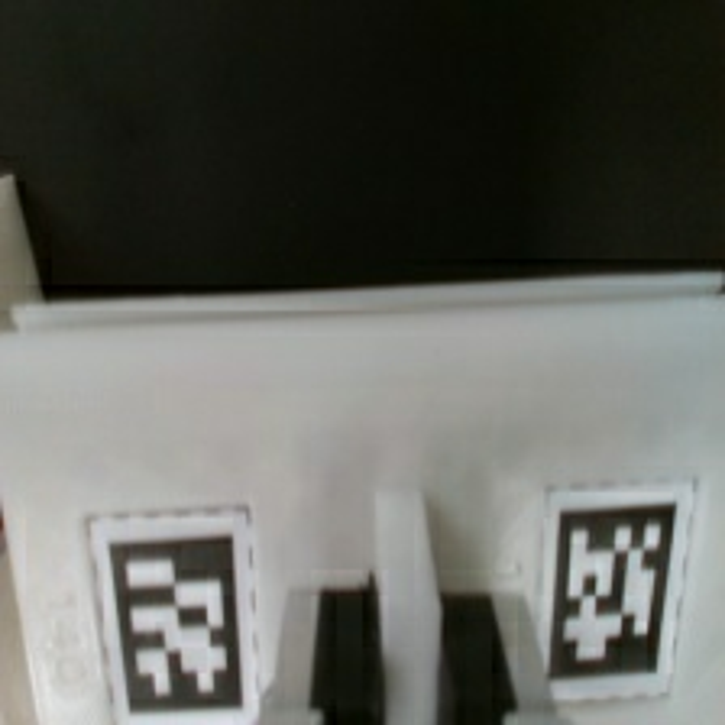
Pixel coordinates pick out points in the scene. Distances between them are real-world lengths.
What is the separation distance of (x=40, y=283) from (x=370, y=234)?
8.8cm

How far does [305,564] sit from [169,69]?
0.077m

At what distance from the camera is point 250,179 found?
13.4 cm

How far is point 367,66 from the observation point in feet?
0.425

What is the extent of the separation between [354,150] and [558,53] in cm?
5.4

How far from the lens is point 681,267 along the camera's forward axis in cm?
14.2

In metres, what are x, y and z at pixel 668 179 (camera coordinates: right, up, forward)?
(0.081, 0.027, 0.138)

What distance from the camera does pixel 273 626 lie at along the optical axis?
0.116m

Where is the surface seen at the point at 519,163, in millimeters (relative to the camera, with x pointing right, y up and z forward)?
(40, 29, 135)

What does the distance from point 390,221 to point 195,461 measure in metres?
0.061

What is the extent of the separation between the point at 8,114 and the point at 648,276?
17.0cm

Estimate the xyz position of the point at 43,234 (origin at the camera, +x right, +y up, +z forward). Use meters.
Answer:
(-0.084, 0.018, 0.134)

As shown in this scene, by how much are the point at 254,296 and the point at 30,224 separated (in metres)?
0.058

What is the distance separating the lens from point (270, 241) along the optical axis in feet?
0.449

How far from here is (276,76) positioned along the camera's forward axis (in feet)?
0.425

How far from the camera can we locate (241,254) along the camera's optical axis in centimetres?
13.7

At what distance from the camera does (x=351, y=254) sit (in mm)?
138

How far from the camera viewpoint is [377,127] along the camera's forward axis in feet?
0.435
